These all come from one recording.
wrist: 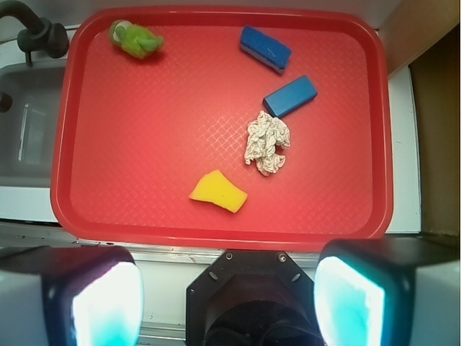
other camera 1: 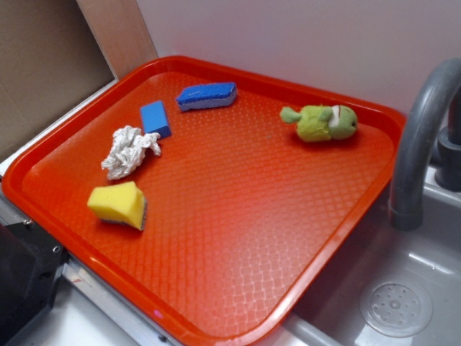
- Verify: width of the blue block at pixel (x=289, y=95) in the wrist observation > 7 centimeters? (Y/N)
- N
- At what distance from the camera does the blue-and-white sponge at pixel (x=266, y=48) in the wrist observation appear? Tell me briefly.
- Roughly 29.3 centimeters.
